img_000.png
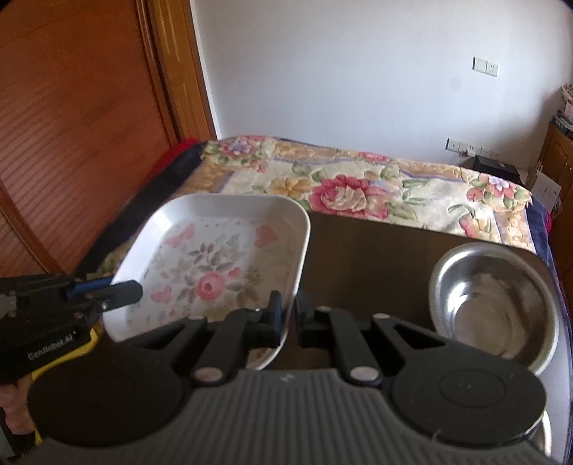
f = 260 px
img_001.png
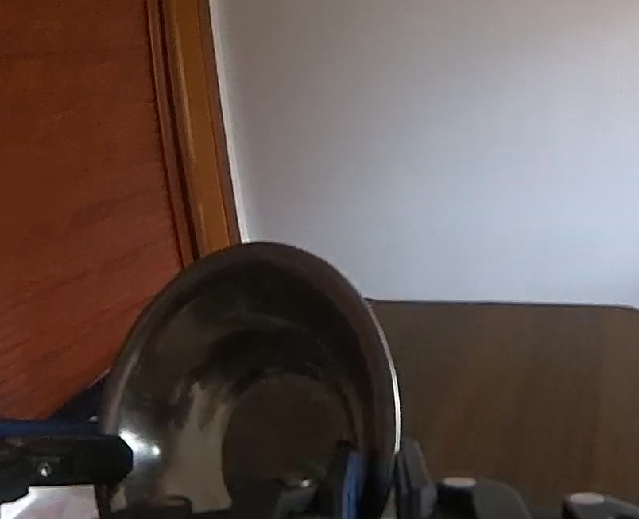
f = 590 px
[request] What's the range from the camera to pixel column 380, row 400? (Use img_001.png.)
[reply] Looks like 134mm.
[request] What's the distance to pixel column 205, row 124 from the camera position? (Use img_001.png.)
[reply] 2285mm.
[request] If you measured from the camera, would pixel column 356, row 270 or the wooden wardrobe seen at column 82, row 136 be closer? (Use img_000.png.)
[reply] That's pixel column 356, row 270.
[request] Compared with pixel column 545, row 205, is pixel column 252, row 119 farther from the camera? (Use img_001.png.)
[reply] Yep
